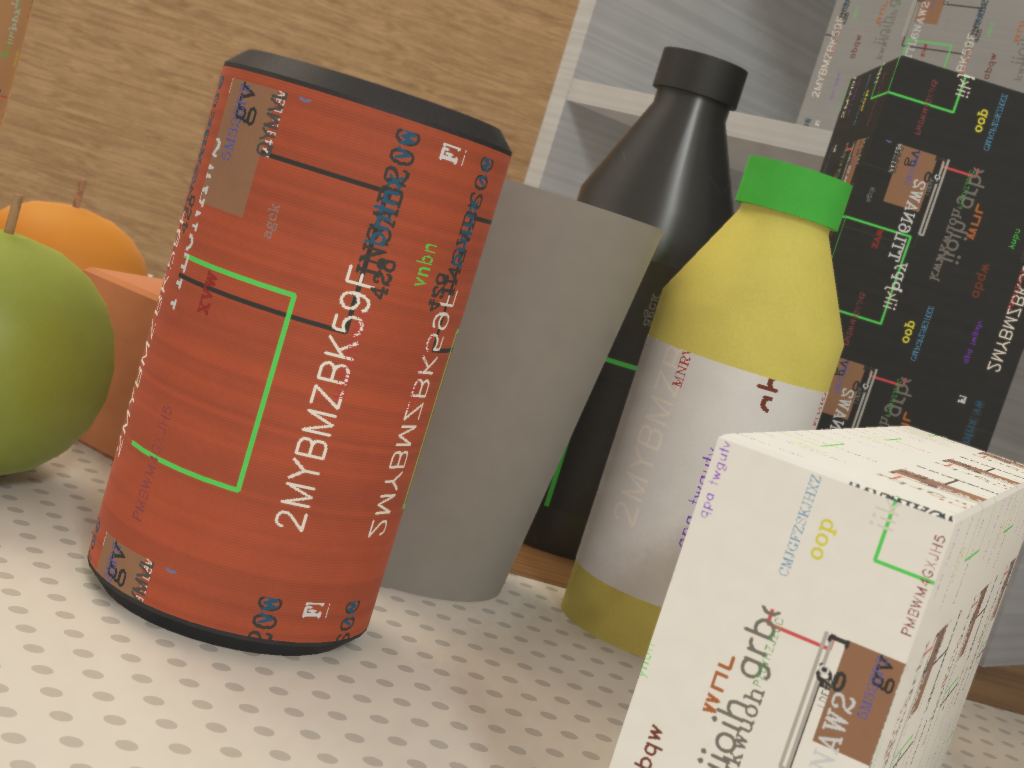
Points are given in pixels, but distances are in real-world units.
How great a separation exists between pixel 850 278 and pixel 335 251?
0.222 meters

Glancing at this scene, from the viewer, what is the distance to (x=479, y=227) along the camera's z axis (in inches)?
11.78

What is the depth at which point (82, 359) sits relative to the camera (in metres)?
0.342

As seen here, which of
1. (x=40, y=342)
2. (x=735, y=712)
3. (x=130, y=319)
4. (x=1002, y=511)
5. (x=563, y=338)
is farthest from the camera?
(x=130, y=319)

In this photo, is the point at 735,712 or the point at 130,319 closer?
the point at 735,712

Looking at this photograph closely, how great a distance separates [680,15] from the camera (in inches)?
27.97

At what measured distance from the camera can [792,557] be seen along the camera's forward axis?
211mm

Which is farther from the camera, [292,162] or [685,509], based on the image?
[685,509]

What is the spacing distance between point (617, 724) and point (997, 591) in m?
0.098

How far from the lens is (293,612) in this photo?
0.960ft

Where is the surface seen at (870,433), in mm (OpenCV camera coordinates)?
(79, 11, 305)

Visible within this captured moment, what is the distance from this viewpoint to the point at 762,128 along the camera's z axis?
0.592 meters

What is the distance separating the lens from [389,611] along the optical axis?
35.2 cm

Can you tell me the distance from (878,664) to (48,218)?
35.3 cm

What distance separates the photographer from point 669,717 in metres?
0.218

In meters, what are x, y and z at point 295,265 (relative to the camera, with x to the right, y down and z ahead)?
(-0.044, -0.024, 0.279)

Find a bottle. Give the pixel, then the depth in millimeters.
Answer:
(709,382), 372 millimeters

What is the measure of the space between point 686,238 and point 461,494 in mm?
136
